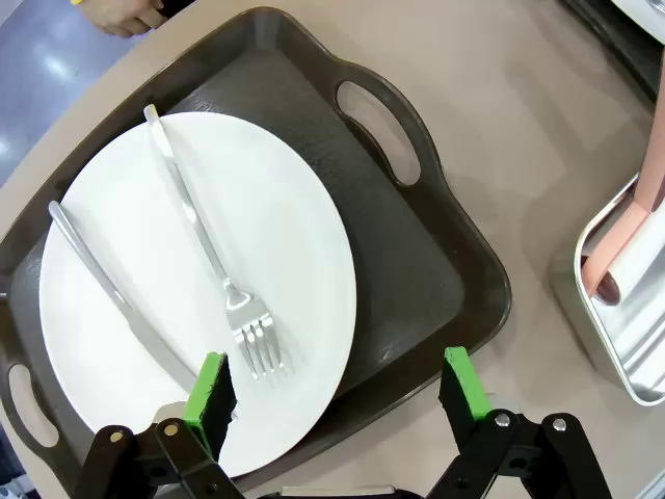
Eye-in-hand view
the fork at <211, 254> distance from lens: 23.7 centimeters
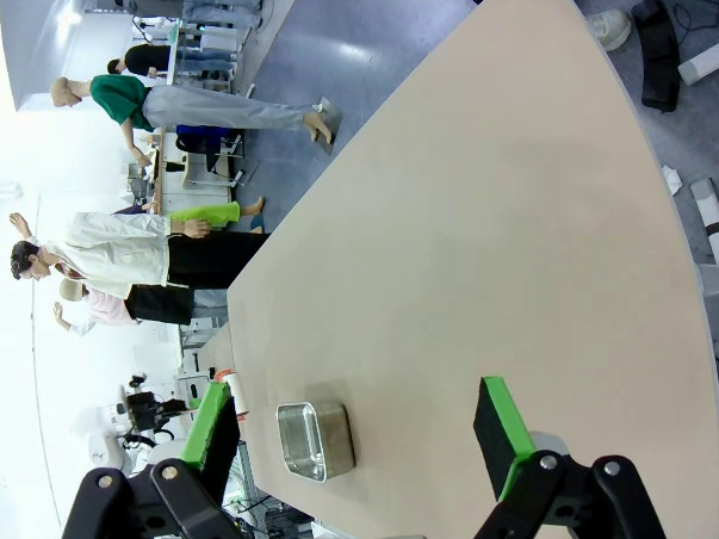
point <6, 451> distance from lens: 370.6 centimeters
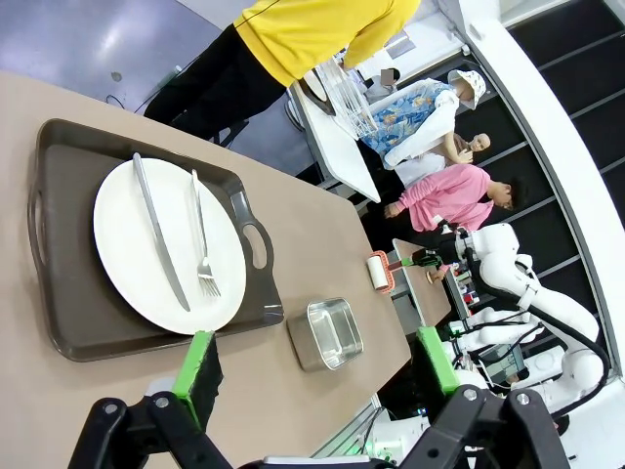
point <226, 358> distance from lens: 46.9 centimeters
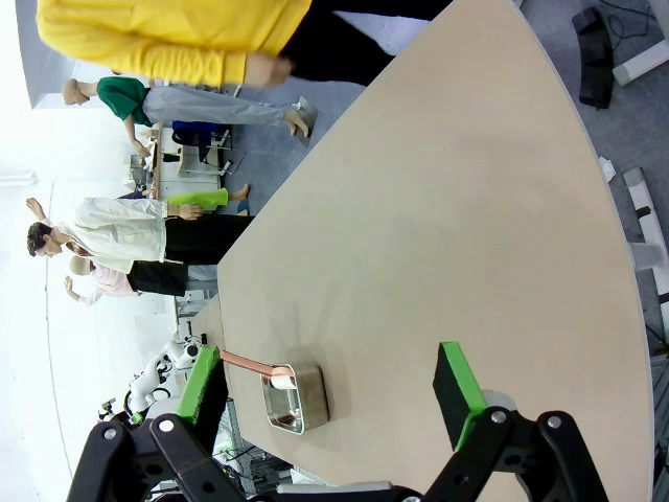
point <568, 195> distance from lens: 27.3 centimeters
